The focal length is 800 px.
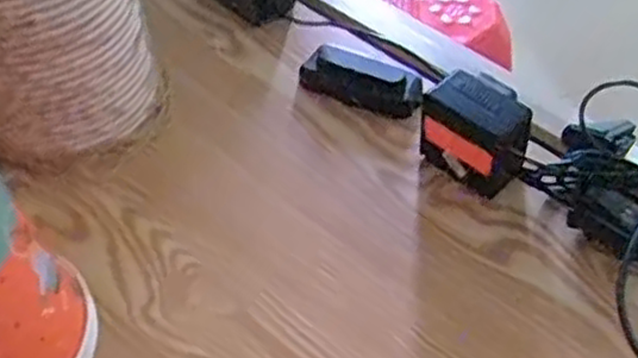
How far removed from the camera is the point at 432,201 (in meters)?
0.637

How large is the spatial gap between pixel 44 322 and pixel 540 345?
12.59 inches

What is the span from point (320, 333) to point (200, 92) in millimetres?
261

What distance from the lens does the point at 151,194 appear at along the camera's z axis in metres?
0.646

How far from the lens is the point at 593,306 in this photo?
0.556 m

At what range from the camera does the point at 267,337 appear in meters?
0.561

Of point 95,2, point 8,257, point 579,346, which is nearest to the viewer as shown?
point 8,257

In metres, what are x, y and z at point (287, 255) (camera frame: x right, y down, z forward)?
(-0.022, 0.058, 0.607)

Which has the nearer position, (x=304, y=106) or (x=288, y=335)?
(x=288, y=335)

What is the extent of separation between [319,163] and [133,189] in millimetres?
147

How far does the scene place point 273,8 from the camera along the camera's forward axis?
2.617 ft

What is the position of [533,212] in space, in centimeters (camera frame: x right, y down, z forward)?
(17.1, 2.7, 61.6)

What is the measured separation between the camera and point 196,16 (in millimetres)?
802

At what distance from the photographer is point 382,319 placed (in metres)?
0.563

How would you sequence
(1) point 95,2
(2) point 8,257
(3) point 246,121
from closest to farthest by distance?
(2) point 8,257 → (1) point 95,2 → (3) point 246,121

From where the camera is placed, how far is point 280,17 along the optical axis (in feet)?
2.622

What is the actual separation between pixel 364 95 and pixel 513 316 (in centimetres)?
24.9

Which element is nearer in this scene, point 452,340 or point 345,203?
point 452,340

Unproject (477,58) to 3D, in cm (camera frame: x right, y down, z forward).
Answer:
(15.6, -11.7, 76.7)

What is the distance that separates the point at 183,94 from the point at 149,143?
0.192 ft

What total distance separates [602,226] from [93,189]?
1.295 feet

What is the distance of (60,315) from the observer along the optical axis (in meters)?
0.505

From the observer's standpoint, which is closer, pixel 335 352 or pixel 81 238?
pixel 335 352
